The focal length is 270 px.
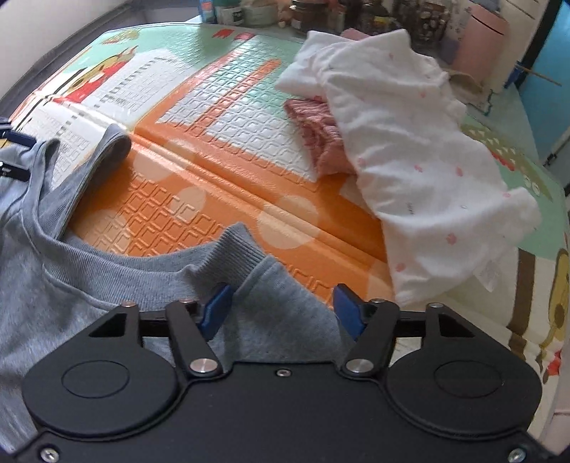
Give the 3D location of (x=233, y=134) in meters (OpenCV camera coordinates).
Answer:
(-0.054, -0.103, 0.261)

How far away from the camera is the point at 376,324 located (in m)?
0.077

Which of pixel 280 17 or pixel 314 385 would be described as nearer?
pixel 314 385

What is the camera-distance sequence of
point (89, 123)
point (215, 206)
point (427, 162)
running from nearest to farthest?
point (427, 162) < point (215, 206) < point (89, 123)

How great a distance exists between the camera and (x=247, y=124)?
26.7 centimetres

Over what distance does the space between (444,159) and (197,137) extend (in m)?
0.238

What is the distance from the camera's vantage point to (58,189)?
215 mm

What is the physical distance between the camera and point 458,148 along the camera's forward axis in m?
0.185

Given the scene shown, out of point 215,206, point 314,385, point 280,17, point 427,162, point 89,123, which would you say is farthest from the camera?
point 280,17

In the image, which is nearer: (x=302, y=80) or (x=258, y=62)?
(x=302, y=80)

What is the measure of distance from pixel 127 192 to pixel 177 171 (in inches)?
2.18

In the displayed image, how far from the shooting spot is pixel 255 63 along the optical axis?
0.321 metres

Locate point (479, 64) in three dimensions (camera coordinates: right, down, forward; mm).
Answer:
(329, -288, 293)

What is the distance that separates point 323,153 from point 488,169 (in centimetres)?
14.8

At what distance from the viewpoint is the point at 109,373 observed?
47 millimetres

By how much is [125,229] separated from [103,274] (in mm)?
53

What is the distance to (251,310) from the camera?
15.5 centimetres

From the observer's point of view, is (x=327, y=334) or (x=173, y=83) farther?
(x=173, y=83)

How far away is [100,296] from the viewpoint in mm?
166

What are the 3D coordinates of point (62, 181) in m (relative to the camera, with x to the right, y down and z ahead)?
(-0.266, -0.062, 0.230)

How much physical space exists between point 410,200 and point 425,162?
0.124 feet

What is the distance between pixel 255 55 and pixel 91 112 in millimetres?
264

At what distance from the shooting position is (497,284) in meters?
0.199
